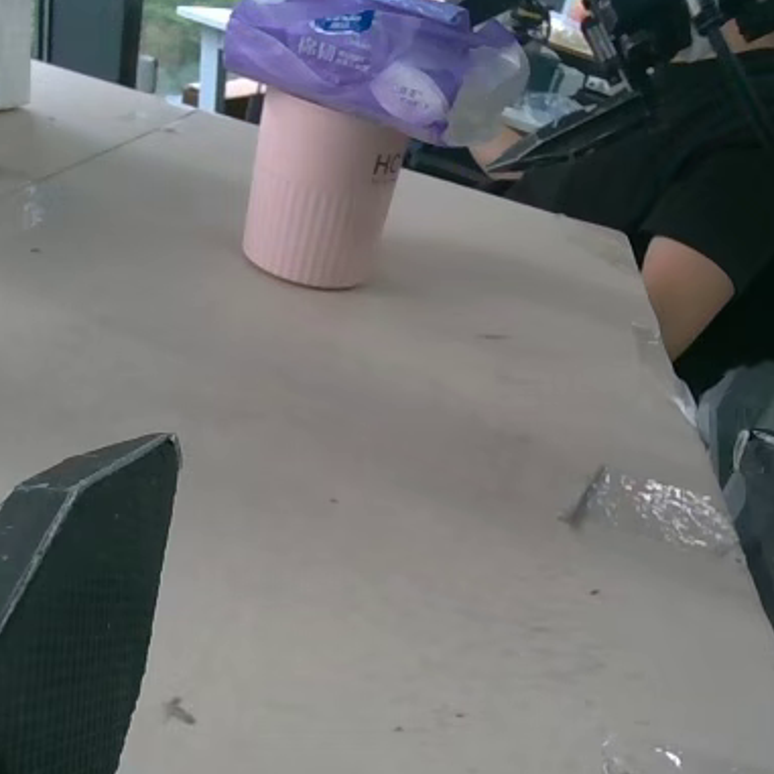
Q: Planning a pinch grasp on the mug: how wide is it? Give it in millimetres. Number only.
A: 73
